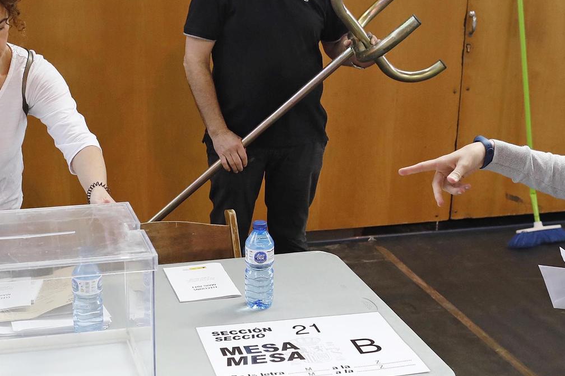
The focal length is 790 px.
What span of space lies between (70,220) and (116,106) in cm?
200

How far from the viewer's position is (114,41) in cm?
360

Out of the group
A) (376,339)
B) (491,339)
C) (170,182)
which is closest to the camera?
(376,339)

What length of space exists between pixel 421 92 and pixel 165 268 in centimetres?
226

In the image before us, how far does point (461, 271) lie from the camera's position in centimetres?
391

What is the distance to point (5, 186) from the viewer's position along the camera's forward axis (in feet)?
7.89

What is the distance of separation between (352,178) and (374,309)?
219cm

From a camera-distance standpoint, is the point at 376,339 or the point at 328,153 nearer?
the point at 376,339

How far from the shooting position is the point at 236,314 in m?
1.90

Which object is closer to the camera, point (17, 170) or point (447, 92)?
point (17, 170)

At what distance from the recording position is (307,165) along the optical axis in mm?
3089

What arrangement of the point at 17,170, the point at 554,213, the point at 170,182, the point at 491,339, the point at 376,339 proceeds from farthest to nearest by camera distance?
the point at 554,213, the point at 170,182, the point at 491,339, the point at 17,170, the point at 376,339

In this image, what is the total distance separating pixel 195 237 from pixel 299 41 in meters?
0.98

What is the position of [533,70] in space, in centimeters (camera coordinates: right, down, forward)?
(133, -62, 416)

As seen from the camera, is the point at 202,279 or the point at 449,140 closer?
the point at 202,279

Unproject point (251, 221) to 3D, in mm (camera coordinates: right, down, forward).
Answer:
(-128, 136, 3377)

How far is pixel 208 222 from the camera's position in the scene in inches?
153

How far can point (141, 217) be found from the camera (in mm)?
3888

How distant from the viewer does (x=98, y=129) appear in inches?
146

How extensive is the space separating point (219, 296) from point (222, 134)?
1084 millimetres

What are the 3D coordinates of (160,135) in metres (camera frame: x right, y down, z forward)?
(-0.58, -0.25, 3.78)

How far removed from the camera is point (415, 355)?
1.73 meters

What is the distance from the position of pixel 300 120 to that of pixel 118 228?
1.44m
